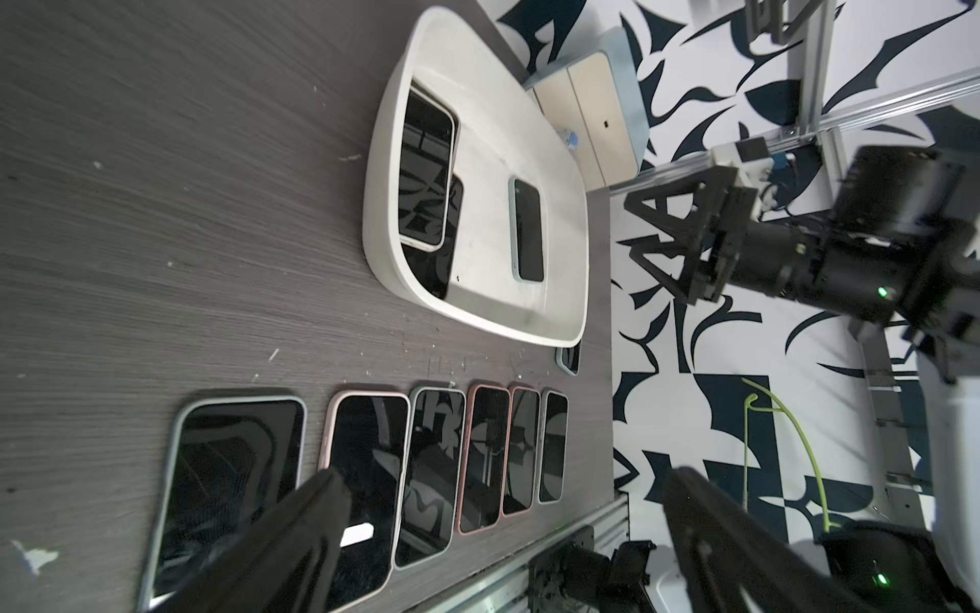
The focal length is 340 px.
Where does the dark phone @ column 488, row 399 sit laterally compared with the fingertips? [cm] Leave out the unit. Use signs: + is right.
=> -1.2
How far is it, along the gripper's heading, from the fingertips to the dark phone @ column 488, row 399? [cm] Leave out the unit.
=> 26.2
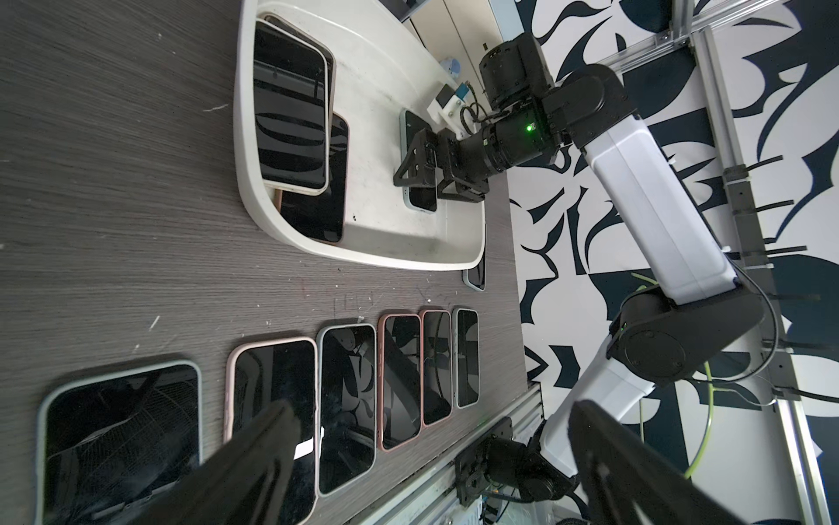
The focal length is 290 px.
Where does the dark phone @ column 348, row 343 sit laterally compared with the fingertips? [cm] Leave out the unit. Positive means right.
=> -8.6
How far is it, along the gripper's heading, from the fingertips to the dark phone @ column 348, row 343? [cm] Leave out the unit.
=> 18.6
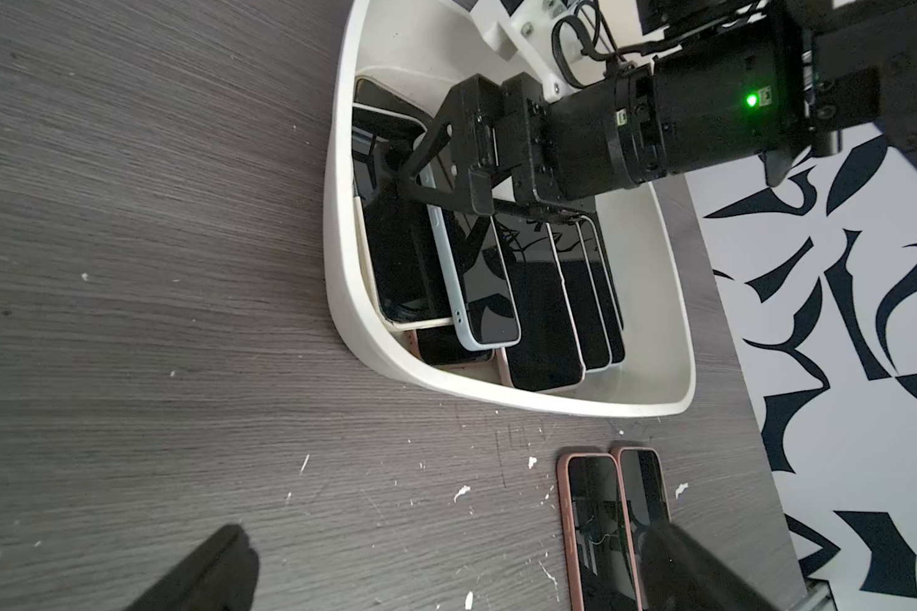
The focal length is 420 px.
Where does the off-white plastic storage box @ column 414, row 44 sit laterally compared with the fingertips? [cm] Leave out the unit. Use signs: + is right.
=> -1.9
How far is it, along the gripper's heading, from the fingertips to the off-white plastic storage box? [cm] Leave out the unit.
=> 32.3
